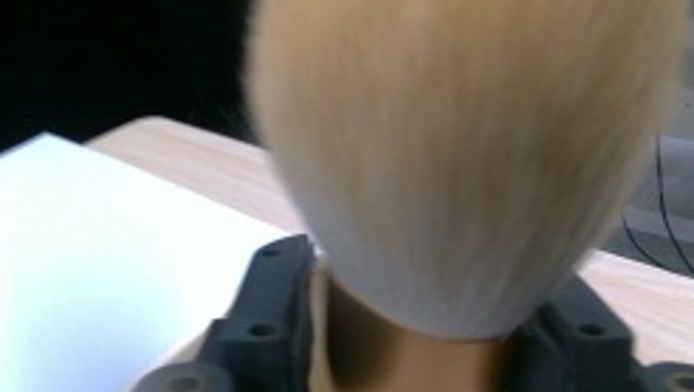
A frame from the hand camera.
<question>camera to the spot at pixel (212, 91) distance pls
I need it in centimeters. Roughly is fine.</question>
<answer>147 cm</answer>
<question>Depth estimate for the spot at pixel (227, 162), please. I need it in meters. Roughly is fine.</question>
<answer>0.49 m</answer>
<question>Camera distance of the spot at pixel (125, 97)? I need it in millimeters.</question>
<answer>1426 mm</answer>
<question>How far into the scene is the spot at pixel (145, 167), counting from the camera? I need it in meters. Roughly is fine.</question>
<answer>0.50 m</answer>
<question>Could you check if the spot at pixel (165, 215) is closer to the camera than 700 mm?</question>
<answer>yes</answer>
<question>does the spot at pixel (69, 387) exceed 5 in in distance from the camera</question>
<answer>yes</answer>
